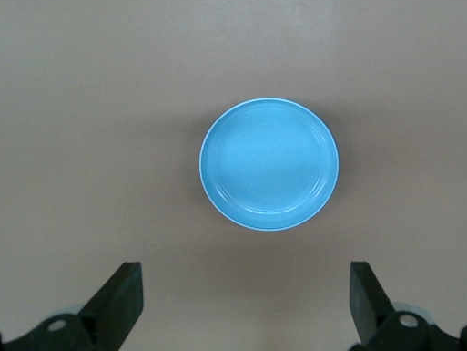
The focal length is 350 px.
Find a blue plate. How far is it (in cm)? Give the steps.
Position in the image: (269, 161)
Opposite edges: (199, 164), (338, 164)
Apparent size = 338 - 199 = 139 px
True size ≈ 19.6 cm
Depth = focal length * true size / apparent size = 350 * 19.6 / 139 = 49.4 cm
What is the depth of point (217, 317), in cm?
58.6
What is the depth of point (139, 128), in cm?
51.3
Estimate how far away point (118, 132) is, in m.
0.51
